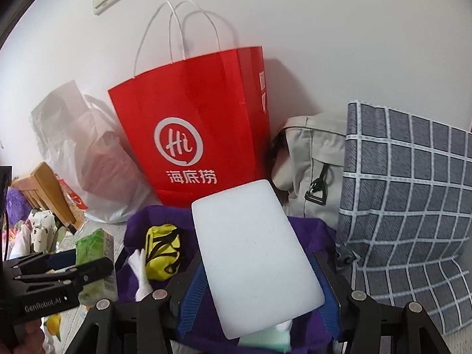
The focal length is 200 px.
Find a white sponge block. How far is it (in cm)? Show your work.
Location: (252, 259)
Edge pixels: (205, 274), (300, 244)
Size in the image = √((300 − 205)² + (274 − 244)²) = 100 px
Real size ≈ 5.1 cm
Distance from the camera = focal length × real size / size in the image = 200 × 5.1 / 100 = 10.2 cm
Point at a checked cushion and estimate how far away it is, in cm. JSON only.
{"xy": [410, 210], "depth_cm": 20.8}
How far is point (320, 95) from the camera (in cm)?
30.8
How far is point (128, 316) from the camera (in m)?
0.061
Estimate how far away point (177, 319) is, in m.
0.064
